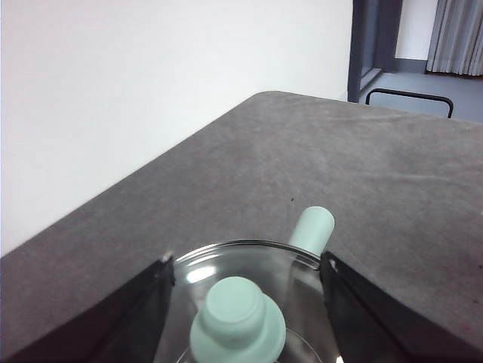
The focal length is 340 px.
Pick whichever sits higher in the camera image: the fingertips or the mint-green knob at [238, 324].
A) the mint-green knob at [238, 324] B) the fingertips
B) the fingertips
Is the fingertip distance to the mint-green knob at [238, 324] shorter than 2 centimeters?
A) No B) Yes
A) No
